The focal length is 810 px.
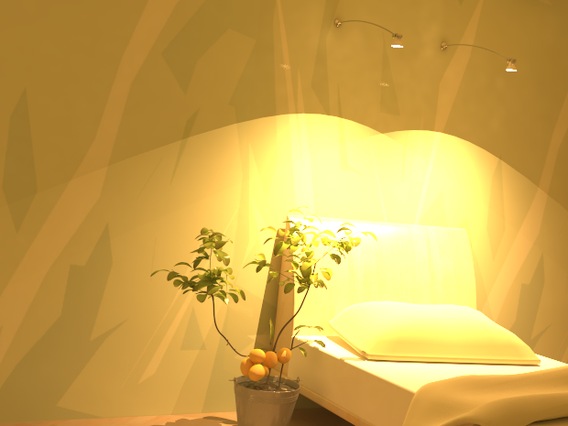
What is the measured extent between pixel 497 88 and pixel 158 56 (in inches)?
71.9

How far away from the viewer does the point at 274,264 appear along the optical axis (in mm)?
3675

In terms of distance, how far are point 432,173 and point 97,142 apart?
1.68 metres

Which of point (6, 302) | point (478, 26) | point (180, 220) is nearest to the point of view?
point (6, 302)

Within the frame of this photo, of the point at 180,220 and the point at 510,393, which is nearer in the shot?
the point at 510,393

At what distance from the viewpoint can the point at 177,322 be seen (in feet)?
11.4

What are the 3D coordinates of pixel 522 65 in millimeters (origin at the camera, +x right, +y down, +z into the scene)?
(1266, -783, 4251)

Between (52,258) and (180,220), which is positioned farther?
(180,220)

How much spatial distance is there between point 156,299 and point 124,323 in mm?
164

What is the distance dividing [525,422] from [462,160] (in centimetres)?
207

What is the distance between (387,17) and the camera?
3847mm

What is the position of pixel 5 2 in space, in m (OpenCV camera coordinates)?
(-1.05, -0.80, 3.07)

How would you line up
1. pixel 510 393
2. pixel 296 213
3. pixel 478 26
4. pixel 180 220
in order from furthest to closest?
pixel 478 26, pixel 296 213, pixel 180 220, pixel 510 393

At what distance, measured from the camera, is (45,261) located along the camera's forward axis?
127 inches

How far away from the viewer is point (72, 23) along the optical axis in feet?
10.5

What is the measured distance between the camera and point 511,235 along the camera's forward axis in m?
4.30

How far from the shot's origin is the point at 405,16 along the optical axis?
389 cm

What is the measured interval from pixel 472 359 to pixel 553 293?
4.74 ft

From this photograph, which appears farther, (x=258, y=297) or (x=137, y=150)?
(x=258, y=297)

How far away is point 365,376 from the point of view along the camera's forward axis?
9.73ft

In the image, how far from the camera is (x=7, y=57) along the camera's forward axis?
10.1 feet

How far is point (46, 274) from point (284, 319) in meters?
1.02

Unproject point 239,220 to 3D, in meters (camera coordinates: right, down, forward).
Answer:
(-0.19, 0.03, 3.58)
